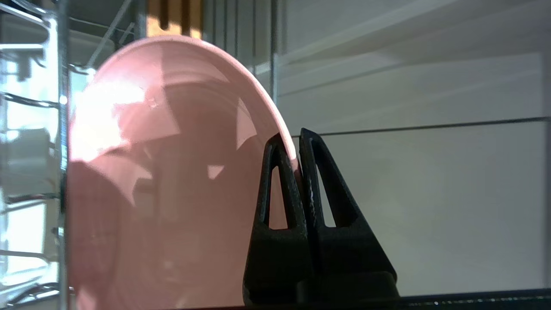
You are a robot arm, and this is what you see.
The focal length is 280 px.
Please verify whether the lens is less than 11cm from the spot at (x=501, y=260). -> No
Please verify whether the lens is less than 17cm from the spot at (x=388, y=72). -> No
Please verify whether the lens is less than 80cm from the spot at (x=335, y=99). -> Yes
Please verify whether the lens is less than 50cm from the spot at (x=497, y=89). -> Yes
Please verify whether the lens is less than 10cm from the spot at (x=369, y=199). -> No
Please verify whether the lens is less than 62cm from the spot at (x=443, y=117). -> Yes
